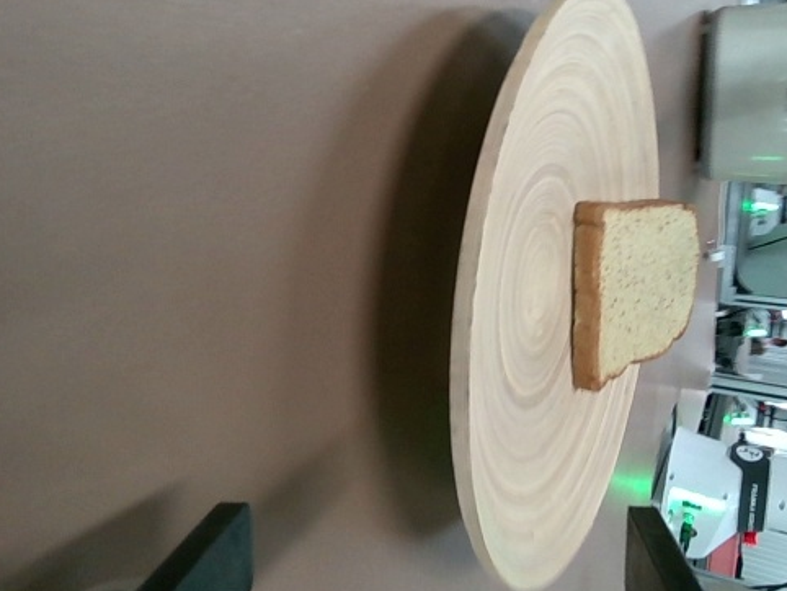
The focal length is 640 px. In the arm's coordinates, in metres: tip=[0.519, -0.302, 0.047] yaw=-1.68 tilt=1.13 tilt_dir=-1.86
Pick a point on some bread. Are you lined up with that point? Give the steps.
Bread: pixel (637, 250)
Where the gripper would land, going straight down: (282, 472)
Gap right in the picture ≈ 0.256 m
Gap up in the picture ≈ 0.019 m
Picture right, in the arm's axes = (cos(yaw), sin(yaw)) = (cos(-1.68), sin(-1.68)) = (-0.109, -0.994)
Picture up, in the arm's axes = (-sin(yaw), cos(yaw)) = (0.994, -0.109)
Move = gap right × picture right + gap up × picture up = 0.256 × (-0.109, -0.994) + 0.019 × (0.994, -0.109) = (-0.009, -0.257) m
Target = tip + move = (0.519, -0.302) + (-0.009, -0.257) = (0.510, -0.559) m
Distance to move = √((-0.009)² + (-0.257)²) = 0.257 m
Lined up (within 0.02 m)? 0.257 ≥ 0.02, so no
